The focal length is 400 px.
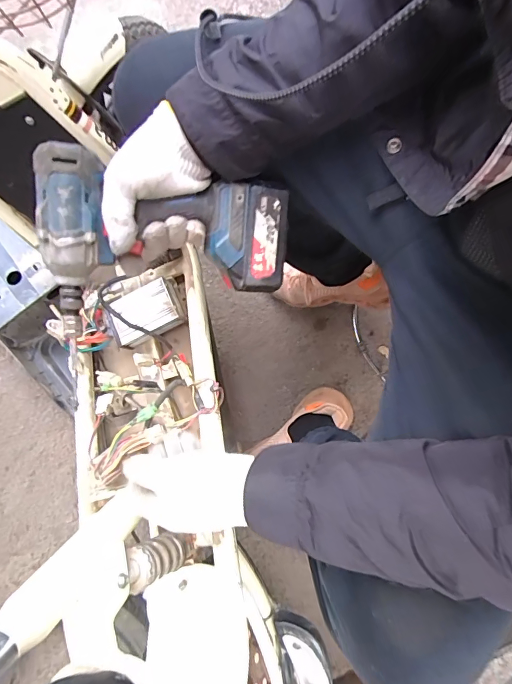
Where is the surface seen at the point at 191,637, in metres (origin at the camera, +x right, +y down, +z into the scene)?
(-0.083, 0.379, 0.519)

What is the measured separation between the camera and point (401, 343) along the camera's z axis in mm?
391

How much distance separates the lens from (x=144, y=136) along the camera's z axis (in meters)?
0.38

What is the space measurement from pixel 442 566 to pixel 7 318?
74.3 cm

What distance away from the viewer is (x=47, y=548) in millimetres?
768

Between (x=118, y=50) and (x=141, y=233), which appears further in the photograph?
(x=118, y=50)

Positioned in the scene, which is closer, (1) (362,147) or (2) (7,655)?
(2) (7,655)

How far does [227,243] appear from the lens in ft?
1.36

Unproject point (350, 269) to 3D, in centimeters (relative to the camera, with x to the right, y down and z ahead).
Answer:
(15.7, -12.0, 67.2)

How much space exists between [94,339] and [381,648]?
534mm

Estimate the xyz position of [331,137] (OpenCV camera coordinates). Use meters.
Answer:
(0.075, -0.203, 0.402)

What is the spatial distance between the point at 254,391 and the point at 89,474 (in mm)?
360

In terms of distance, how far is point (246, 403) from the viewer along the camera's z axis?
81.0cm

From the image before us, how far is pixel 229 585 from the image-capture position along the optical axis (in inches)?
20.92

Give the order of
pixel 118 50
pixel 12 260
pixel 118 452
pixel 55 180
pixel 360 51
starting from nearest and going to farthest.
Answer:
pixel 360 51 → pixel 55 180 → pixel 118 452 → pixel 118 50 → pixel 12 260

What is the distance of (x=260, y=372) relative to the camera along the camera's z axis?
2.740ft

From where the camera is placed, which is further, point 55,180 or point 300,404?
point 300,404

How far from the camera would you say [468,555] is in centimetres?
25.9

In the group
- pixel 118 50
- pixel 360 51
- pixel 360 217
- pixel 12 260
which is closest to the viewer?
pixel 360 51

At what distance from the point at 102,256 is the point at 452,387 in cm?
35.2

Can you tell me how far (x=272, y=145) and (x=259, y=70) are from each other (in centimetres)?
6.5

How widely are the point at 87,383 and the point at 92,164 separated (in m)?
0.35

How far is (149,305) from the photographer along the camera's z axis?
2.001 feet
